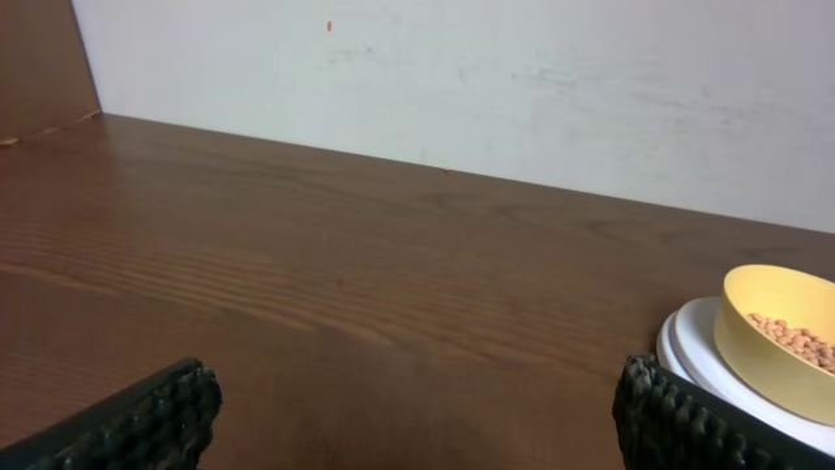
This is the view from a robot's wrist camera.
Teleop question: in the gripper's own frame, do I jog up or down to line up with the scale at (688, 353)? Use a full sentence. To aim directly at the scale at (688, 353), the end effector must shift, in its own frame, down.
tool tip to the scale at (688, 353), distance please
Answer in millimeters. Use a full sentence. The gap from the gripper tips to the scale is around 288 millimetres.
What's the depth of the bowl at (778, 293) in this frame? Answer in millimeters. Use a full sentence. The depth at the bowl is 323 millimetres.
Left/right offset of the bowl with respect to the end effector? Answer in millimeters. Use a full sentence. The side offset from the fingertips to the bowl works out to 275 millimetres to the right.
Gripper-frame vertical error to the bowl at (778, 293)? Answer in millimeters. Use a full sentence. The gripper's vertical error to the bowl at (778, 293), expressed in its own frame, is 109 millimetres down.
